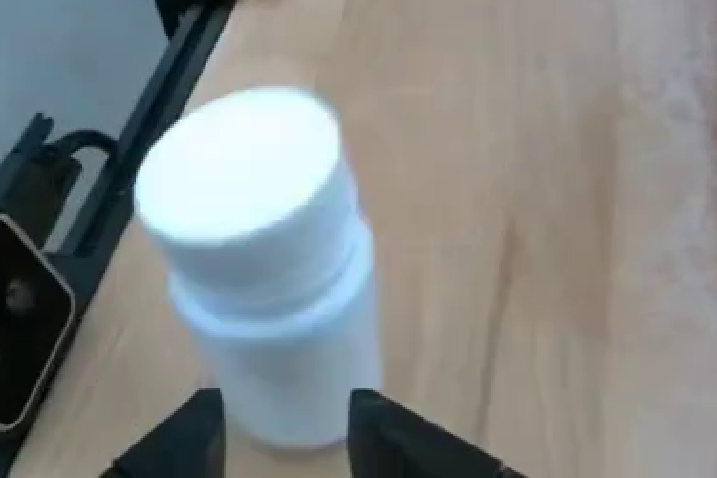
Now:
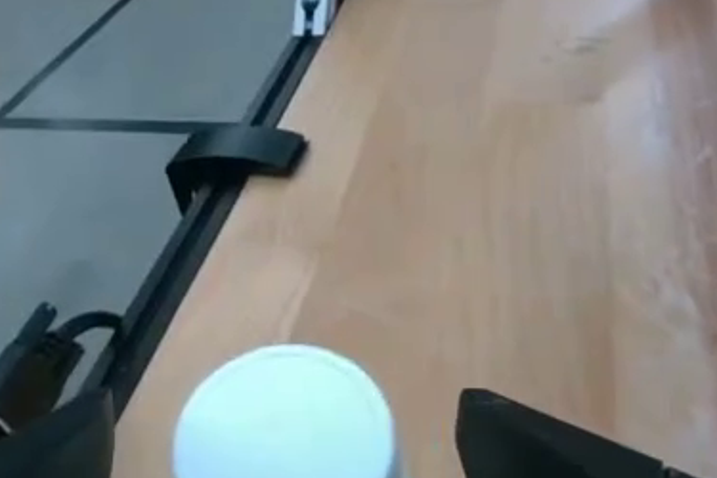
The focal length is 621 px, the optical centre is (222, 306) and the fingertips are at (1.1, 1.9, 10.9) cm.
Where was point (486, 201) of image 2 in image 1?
[493, 7]
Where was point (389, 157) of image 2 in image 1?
out of view
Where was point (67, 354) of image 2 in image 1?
[66, 170]
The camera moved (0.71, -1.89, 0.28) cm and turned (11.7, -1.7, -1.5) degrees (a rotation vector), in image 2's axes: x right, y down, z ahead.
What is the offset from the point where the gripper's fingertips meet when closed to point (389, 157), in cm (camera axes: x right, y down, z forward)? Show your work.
Match in image 1: out of view, so can't triangulate
Depth ≈ 26.0 cm
Right of the camera = (x − centre x) × depth ÷ focal length = (389 − 222) × 26.0 ÷ 621 = 7.0 cm
Down from the camera = (y − centre y) × depth ÷ focal length = (157 − 306) × 26.0 ÷ 621 = -6.2 cm
Offset = (right, down, depth) − fingertips = (7.0, -6.2, 26.0) − (1.1, 1.9, 10.9) = (5.9, -8.1, 15.1) cm
Is that point where the fingertips would close? no
